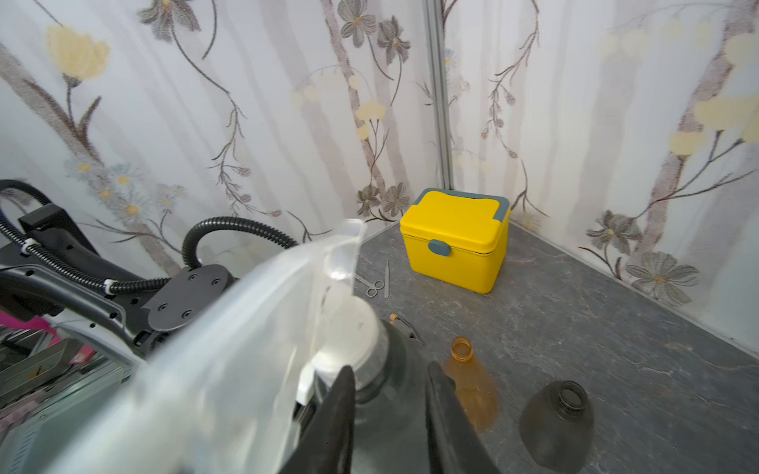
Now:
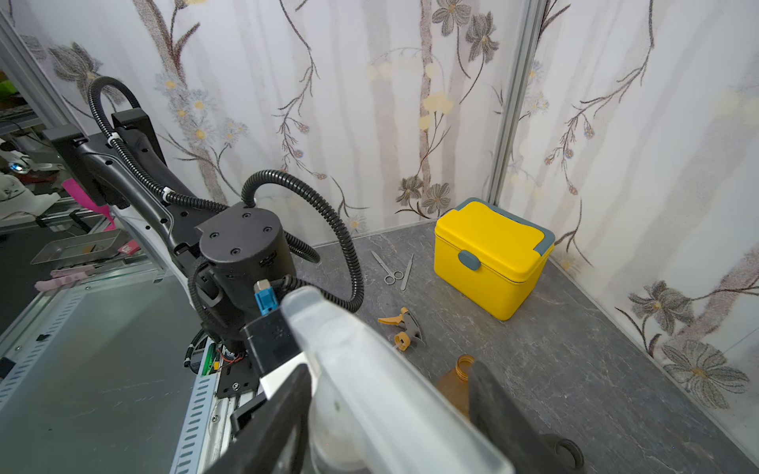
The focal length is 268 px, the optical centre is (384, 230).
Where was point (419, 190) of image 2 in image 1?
[377, 197]
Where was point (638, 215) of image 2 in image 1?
[572, 159]
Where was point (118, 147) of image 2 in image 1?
[36, 253]
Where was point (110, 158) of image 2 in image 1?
[30, 268]
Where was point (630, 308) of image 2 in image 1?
[590, 243]
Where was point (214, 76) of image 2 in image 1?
[132, 146]
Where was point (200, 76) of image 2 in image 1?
[116, 150]
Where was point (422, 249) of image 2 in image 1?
[395, 252]
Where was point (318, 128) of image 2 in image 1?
[259, 167]
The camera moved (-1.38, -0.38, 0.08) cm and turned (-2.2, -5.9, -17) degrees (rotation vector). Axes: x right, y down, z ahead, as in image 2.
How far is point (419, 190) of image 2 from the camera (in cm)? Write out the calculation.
In image 1: (377, 197)
Lens distortion: small
Corrected for the turn = (377, 197) rotated by (2.2, 5.9, 17) degrees = (416, 190)
Shift in x = 416 - 419 = -3 px, too small to triangulate
Depth: about 84.8 cm
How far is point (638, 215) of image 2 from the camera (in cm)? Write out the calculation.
In image 1: (572, 159)
Lens distortion: small
Corrected for the turn = (572, 159) rotated by (2.2, 5.9, 17) degrees = (634, 210)
Shift in y = 210 - 215 = -5 px, too small to triangulate
Depth: about 51.8 cm
